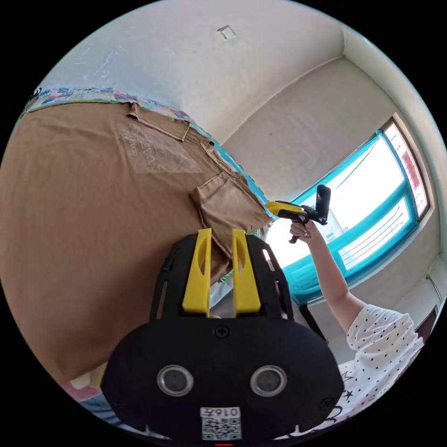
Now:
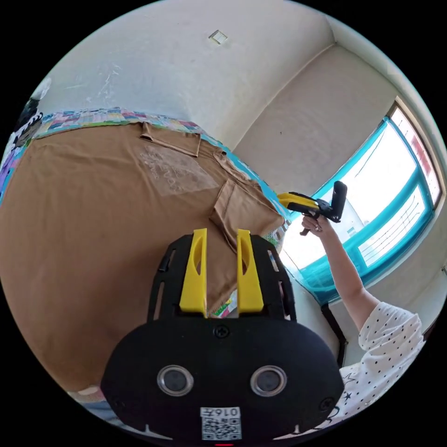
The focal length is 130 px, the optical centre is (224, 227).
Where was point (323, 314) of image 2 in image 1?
[302, 314]
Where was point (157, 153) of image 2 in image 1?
[140, 132]
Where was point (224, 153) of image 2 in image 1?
[212, 144]
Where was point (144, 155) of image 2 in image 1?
[126, 132]
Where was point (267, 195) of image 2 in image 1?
[252, 189]
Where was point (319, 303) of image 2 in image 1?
[297, 304]
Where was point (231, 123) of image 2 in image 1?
[222, 118]
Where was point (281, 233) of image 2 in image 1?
[265, 229]
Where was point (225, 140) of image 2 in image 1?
[215, 134]
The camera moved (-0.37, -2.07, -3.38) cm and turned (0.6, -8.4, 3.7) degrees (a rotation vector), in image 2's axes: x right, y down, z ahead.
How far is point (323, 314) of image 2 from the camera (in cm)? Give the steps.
In image 1: (302, 314)
Lens distortion: too large to triangulate
Depth ≈ 157.9 cm
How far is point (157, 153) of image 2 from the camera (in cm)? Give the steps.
In image 1: (140, 132)
Lens distortion: too large to triangulate
Depth ≈ 31.1 cm
